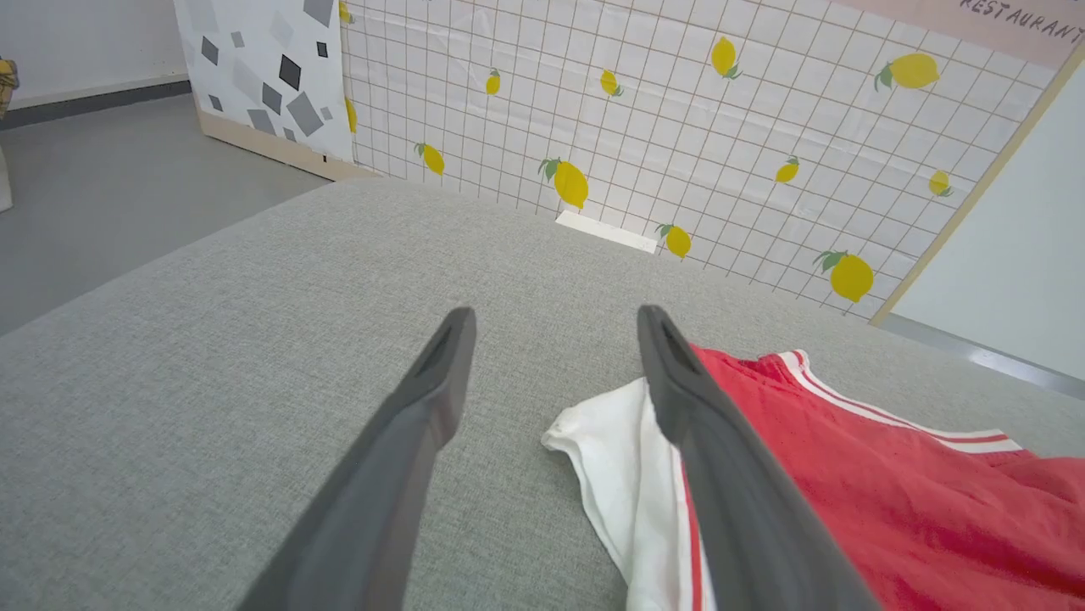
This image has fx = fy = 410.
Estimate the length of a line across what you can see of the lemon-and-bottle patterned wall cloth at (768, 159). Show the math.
True size: about 127.5 cm
Edges: (355, 159), (993, 159)
Size in pixels = 993 - 355 = 638 px
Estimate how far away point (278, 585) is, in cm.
4.9
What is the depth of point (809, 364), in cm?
28.5
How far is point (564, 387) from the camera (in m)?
0.229
